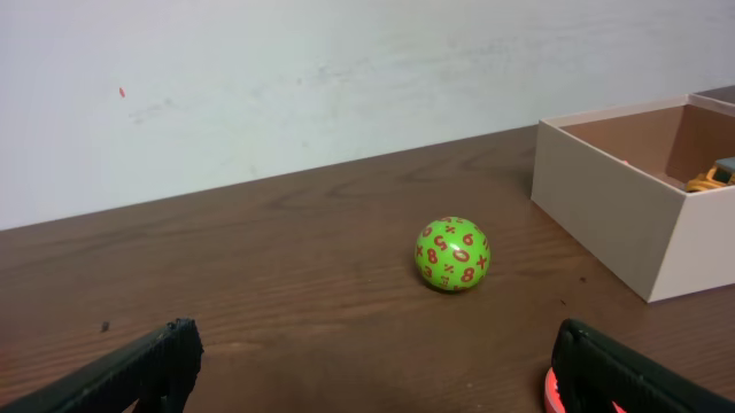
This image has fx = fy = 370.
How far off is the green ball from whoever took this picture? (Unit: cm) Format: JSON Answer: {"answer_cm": 30.9}
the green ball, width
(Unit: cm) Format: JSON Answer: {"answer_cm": 6.3}
